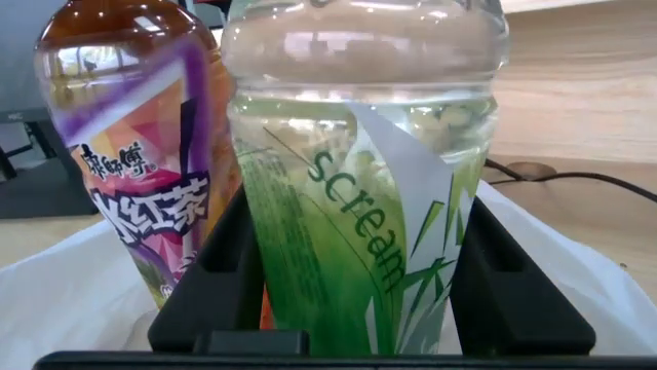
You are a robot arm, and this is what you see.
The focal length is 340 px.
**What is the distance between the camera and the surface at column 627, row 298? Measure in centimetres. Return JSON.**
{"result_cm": 11.8}

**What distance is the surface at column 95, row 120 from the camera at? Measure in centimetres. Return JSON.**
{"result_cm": 11.0}

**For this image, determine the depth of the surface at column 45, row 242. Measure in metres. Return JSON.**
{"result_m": 0.356}

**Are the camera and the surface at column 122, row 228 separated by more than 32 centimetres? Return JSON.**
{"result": false}

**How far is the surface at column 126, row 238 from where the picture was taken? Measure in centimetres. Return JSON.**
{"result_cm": 14.0}

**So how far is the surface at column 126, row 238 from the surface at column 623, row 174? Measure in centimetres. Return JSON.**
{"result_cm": 42.7}

